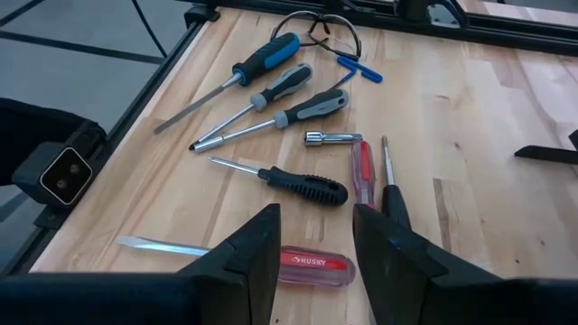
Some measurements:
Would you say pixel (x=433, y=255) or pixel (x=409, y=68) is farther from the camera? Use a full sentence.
Of the pair pixel (x=433, y=255) and pixel (x=409, y=68), the one farther out is pixel (x=409, y=68).

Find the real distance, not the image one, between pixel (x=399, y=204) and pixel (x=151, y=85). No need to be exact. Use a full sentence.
The straight-line distance between pixel (x=399, y=204) and pixel (x=151, y=85) is 35 cm.

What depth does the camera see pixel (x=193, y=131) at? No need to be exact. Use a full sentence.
Relative to the camera, pixel (x=193, y=131) sits at a depth of 35 cm.

